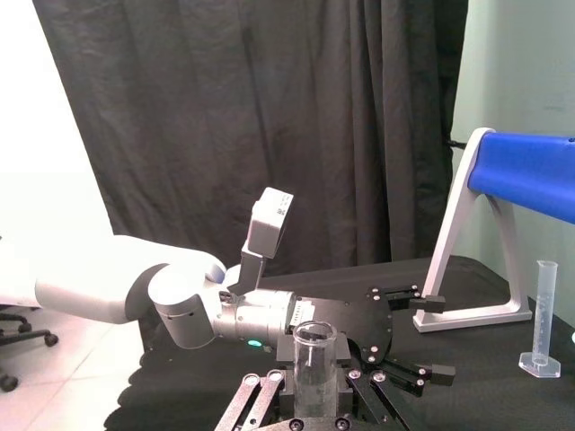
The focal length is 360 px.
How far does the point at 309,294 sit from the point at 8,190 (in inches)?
75.49

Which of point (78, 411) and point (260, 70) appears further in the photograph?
point (78, 411)

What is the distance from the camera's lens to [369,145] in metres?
0.950

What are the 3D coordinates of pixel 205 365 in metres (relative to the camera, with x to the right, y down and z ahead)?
(-0.120, 0.203, 0.493)

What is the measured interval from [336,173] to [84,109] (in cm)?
93.4

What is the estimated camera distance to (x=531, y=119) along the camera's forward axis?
34.34 inches

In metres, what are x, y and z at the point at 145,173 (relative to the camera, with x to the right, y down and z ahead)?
(-0.534, -0.174, 1.292)

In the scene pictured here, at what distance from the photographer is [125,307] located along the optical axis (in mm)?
378

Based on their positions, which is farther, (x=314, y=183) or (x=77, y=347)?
(x=77, y=347)

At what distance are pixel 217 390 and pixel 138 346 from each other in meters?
1.558

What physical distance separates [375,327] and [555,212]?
18.9cm

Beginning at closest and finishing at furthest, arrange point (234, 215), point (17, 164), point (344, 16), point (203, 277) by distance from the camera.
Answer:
1. point (203, 277)
2. point (344, 16)
3. point (234, 215)
4. point (17, 164)

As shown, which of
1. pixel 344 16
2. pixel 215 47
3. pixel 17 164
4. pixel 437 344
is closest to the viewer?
pixel 437 344

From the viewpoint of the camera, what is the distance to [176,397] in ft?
1.442

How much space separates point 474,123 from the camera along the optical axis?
3.698 ft

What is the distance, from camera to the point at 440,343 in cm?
47.6

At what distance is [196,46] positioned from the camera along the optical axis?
43.95 inches

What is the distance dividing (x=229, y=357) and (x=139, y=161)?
39.16 inches

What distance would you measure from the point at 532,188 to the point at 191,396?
1.469 feet

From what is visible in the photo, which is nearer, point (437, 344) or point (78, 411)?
point (437, 344)

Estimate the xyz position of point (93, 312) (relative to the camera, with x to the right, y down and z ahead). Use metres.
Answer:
(-0.215, 0.099, 0.383)

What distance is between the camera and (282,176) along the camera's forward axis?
120.1 cm

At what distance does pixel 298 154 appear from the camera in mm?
1168
